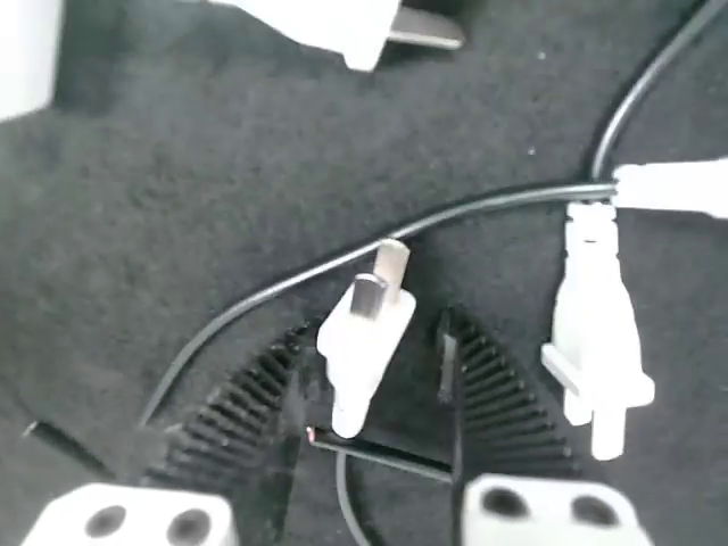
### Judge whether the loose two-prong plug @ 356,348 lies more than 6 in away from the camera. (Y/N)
N

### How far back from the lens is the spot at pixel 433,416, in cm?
13.9 cm

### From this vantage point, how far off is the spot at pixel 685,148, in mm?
101 mm

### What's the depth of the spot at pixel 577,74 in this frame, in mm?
96 mm

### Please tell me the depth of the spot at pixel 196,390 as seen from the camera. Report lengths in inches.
5.5 in

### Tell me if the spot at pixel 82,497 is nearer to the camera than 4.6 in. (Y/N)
Y

